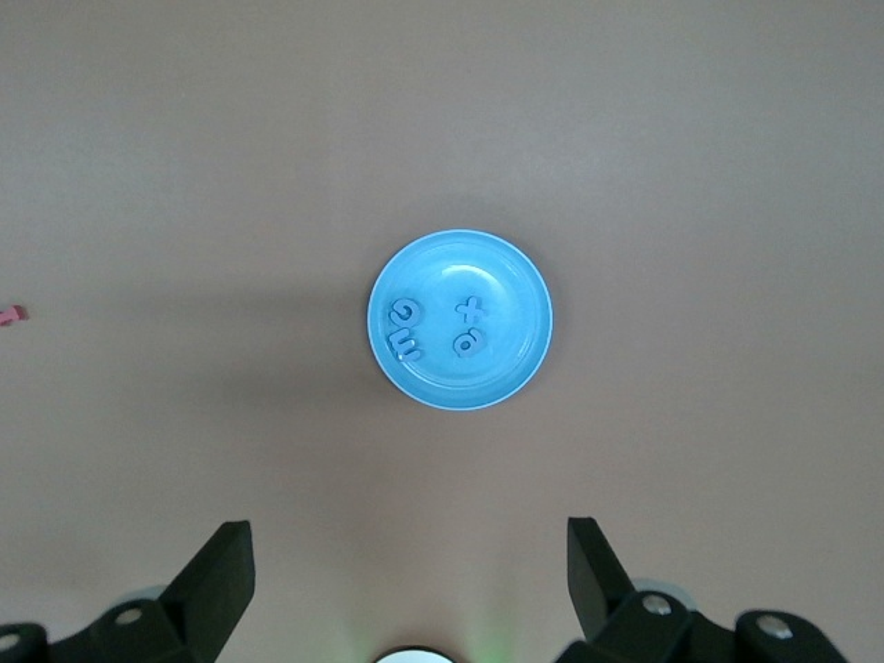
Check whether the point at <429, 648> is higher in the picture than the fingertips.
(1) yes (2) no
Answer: 2
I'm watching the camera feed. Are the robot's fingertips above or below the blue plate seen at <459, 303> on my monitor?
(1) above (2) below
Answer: 2
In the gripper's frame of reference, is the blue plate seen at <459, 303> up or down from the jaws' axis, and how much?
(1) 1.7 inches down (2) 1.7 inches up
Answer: 2
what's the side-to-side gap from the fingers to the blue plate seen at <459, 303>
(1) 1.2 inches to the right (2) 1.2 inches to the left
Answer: 1
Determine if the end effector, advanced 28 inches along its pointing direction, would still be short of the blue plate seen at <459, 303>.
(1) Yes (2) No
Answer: 2
